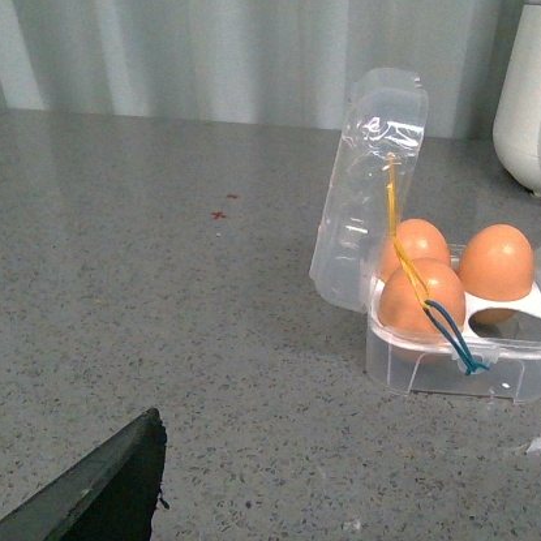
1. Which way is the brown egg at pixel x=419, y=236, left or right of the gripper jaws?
Right
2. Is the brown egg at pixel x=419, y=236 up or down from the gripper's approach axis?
Down
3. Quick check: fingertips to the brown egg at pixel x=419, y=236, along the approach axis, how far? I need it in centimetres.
18.1 cm
